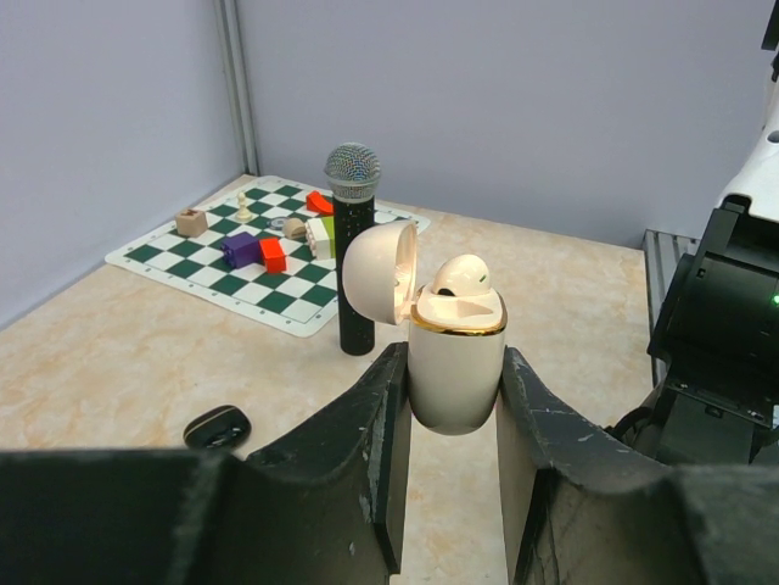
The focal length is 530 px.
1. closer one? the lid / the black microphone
the lid
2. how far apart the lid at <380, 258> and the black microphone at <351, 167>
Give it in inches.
14.6 inches
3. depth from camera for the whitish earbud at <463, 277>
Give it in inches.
4.7 inches
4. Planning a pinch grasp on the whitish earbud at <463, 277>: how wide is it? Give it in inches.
0.5 inches
